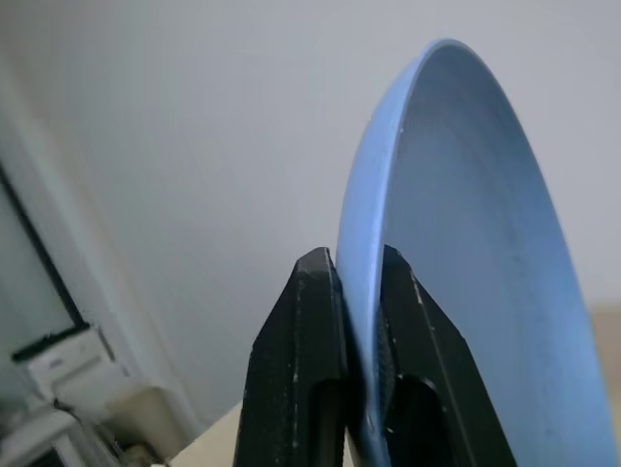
In the actual world, point [555, 271] is how far from point [239, 142]? Use cm. Format: JSON -> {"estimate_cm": 72.1}
What distance is point [295, 271] from the camera at? Use cm. Format: JSON -> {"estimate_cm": 7.5}
From the camera's point of view, which is nearer: point [239, 142] or point [476, 129]? Format: JSON -> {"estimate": "point [476, 129]"}
